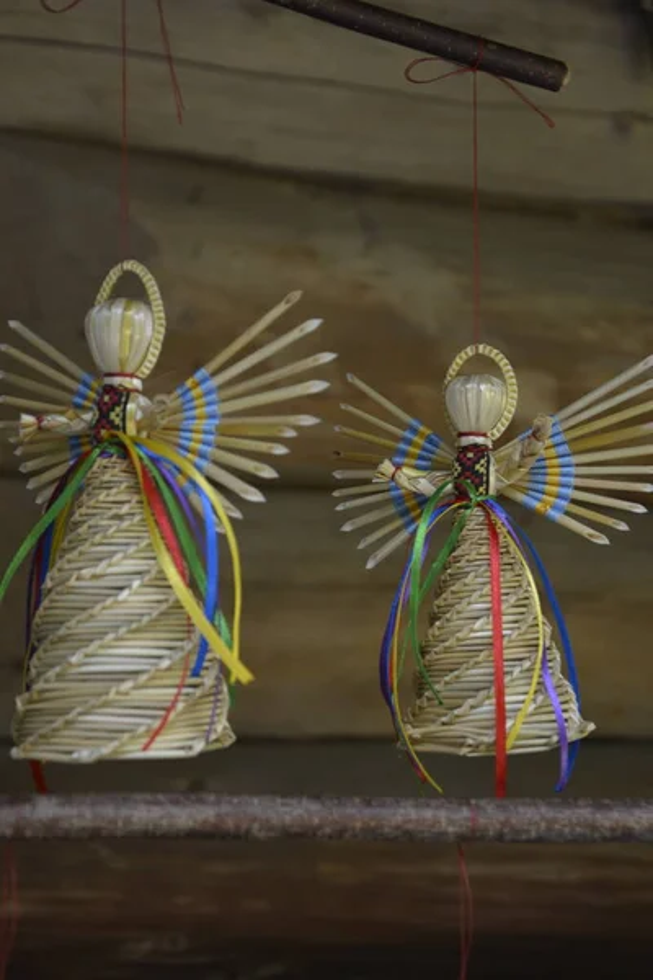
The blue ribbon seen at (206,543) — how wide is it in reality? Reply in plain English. Somewhere near 4 mm.
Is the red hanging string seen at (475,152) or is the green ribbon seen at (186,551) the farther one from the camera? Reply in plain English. Looks like the red hanging string.
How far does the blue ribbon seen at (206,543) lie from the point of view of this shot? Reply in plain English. Around 764 mm.
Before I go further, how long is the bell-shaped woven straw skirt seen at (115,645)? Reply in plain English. Best guess, 97 mm.
